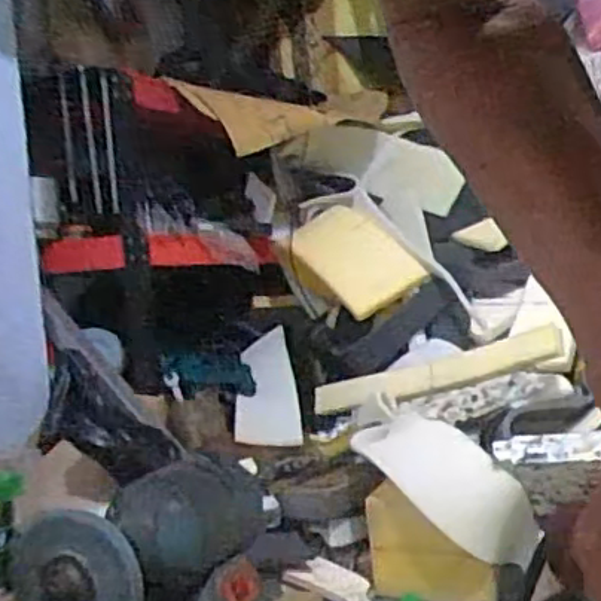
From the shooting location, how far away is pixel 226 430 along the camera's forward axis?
5.275 feet

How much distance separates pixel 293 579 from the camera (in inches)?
50.53

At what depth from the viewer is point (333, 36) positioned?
92.75 inches

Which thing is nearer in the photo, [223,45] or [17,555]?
[17,555]

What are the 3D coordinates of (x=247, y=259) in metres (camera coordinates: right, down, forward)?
(-0.117, -0.092, 1.908)

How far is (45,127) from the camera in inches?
70.30

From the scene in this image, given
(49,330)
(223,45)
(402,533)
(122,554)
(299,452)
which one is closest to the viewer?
(122,554)

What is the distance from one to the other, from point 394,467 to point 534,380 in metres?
0.28

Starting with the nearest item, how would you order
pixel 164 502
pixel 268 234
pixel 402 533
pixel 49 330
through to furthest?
pixel 164 502, pixel 402 533, pixel 49 330, pixel 268 234

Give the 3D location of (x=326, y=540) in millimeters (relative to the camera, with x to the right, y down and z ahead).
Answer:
(44, 403, 1397)

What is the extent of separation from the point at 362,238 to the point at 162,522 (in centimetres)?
98.5

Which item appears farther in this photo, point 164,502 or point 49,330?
point 49,330

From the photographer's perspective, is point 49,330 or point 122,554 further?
point 49,330

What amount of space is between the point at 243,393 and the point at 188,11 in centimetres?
102.5

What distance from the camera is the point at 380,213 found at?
6.264ft

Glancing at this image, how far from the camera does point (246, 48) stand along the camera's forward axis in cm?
225.4

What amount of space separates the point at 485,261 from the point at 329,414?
0.53 metres

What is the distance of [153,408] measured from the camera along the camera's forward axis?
5.352 feet

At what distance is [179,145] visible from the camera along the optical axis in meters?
1.91

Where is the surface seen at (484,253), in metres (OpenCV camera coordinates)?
(0.424, -0.108, 1.903)

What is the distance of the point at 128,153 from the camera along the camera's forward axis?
177.3cm

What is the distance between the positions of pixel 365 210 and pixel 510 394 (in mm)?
654

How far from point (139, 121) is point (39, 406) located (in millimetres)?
589
